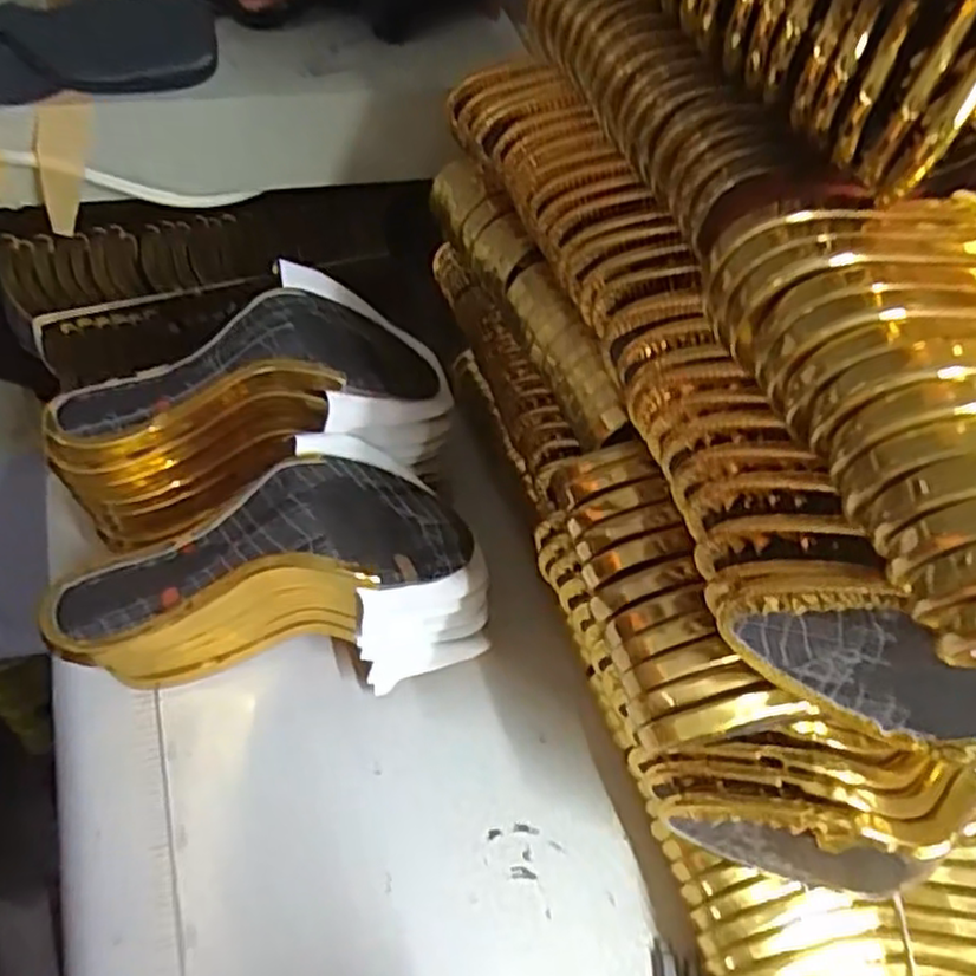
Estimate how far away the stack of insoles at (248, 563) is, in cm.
48.2
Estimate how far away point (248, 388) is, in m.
0.463
